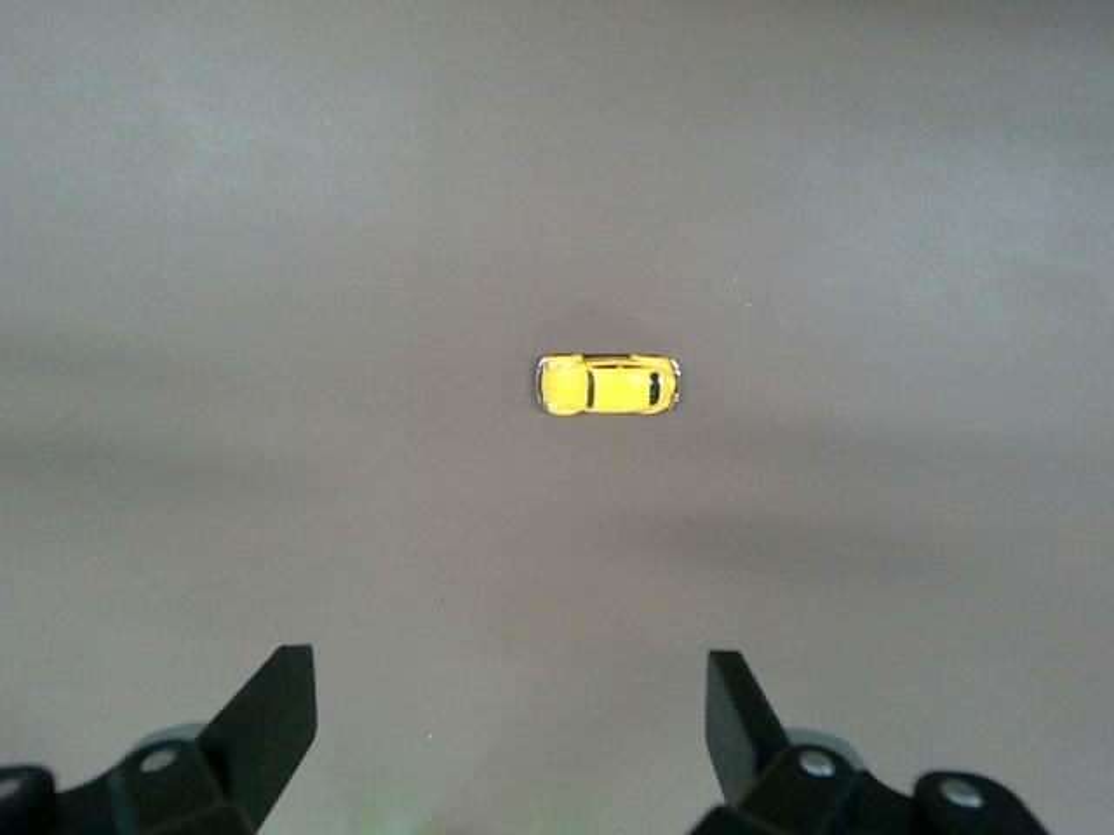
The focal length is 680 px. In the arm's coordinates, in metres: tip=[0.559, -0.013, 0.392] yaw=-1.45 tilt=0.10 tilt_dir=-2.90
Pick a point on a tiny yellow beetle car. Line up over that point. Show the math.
Tiny yellow beetle car: pixel (606, 383)
Where the gripper would land: (536, 390)
Error right in the image ~ 0.054 m
Error up in the image ~ 0.010 m
Image right, in the arm's axes = (cos(yaw), sin(yaw)) = (cos(-1.45), sin(-1.45)) = (0.121, -0.993)
Image up, in the arm's axes = (-sin(yaw), cos(yaw)) = (0.993, 0.121)
Move = error right * image right + error up * image up = 0.054 * (0.121, -0.993) + 0.010 * (0.993, 0.121) = (0.016, -0.052) m
Goal = tip + move = (0.559, -0.013) + (0.016, -0.052) = (0.575, -0.065) m
Length of the move = sqrt(0.016**2 + (-0.052)**2) = 0.054 m
Lined up before moving (within 0.02 m)? 0.054 >= 0.02, so no
